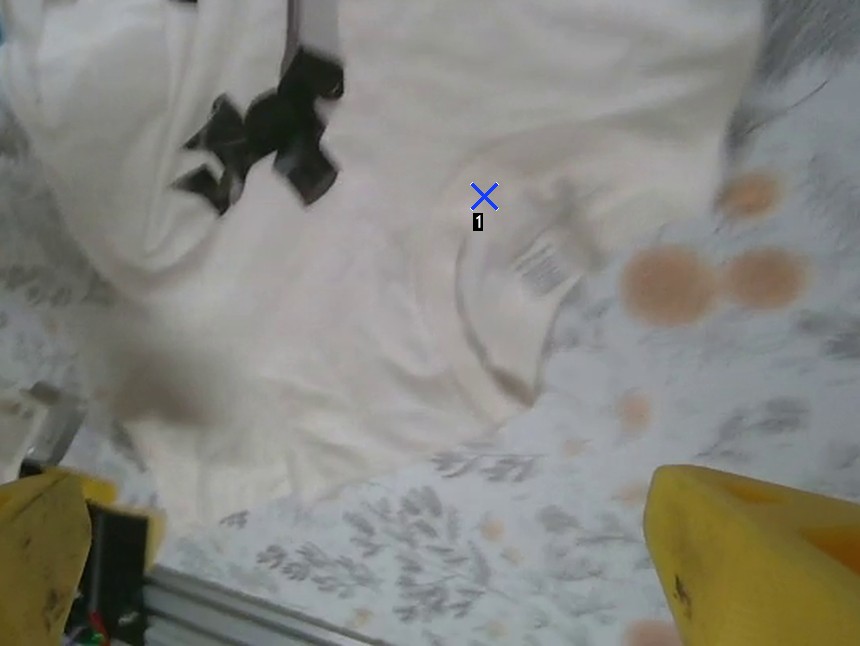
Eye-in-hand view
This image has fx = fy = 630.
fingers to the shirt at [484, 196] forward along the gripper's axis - 25.2 cm
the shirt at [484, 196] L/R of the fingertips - right
